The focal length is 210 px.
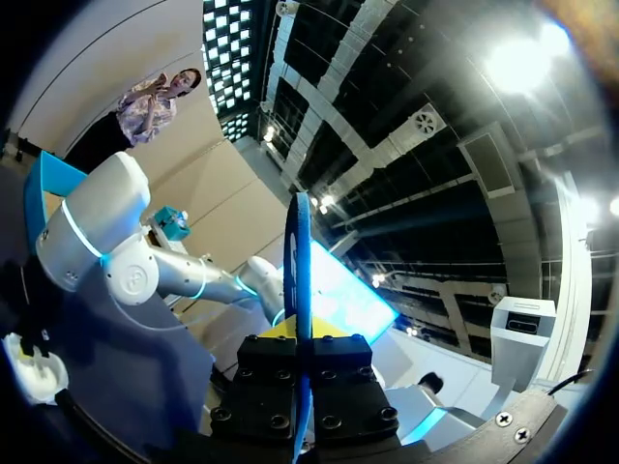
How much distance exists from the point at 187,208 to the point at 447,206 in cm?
458.1

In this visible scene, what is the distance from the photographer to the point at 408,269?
18.905 ft

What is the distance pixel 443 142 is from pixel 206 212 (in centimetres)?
384.7

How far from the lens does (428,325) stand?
6.081 m

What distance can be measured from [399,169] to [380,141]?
77.2cm

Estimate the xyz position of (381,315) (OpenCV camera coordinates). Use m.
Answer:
(0.562, 0.600, 1.406)

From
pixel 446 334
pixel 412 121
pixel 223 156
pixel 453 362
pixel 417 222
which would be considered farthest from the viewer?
pixel 446 334

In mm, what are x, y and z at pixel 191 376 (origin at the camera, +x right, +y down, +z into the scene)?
(-457, 548, 565)

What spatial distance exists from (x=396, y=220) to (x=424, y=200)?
1.175 meters

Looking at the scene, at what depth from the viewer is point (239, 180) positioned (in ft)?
7.697

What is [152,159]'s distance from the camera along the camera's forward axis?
5.910 ft

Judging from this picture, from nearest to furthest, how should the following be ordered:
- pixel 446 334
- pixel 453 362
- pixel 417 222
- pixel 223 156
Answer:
1. pixel 453 362
2. pixel 223 156
3. pixel 417 222
4. pixel 446 334

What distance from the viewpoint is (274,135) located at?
6623 millimetres

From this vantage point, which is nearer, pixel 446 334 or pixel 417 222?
pixel 417 222

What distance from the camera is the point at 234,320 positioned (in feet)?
6.086

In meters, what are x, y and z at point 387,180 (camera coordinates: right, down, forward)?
(1.904, -1.350, 4.503)

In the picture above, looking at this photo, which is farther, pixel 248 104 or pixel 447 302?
pixel 248 104

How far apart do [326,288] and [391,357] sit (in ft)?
4.760

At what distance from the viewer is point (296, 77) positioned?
4.052 meters

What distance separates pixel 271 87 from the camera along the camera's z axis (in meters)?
4.954

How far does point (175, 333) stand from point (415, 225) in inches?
195.97

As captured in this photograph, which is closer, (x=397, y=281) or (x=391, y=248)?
(x=391, y=248)

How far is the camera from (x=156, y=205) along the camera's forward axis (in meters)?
2.064
